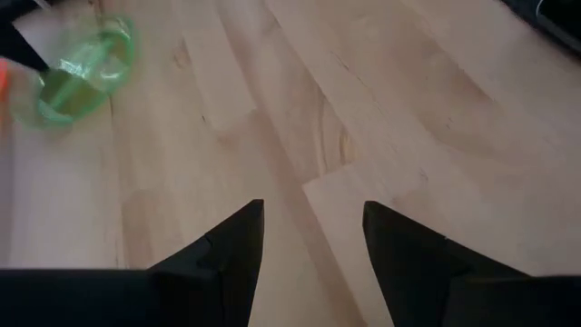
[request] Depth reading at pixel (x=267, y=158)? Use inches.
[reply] 8.6 in
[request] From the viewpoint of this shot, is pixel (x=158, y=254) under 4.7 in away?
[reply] No
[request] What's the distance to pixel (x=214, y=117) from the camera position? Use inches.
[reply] 9.7 in
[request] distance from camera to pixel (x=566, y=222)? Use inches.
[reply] 6.1 in
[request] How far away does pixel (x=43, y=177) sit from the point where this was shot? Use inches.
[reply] 10.7 in
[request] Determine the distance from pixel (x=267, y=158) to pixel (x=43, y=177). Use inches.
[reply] 8.7 in
